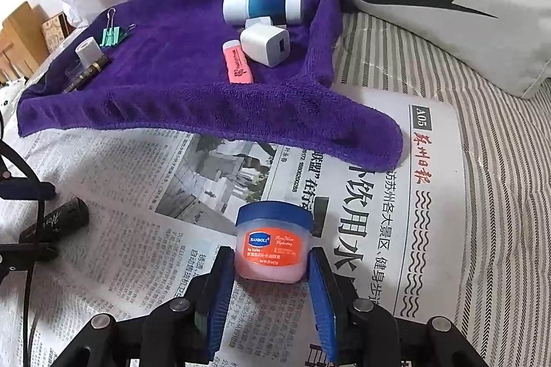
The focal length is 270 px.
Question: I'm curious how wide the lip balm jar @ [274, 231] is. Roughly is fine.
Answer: 0.03 meters.

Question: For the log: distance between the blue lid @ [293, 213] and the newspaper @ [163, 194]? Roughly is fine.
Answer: 0.08 meters.

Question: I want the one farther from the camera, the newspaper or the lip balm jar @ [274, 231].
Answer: The newspaper.

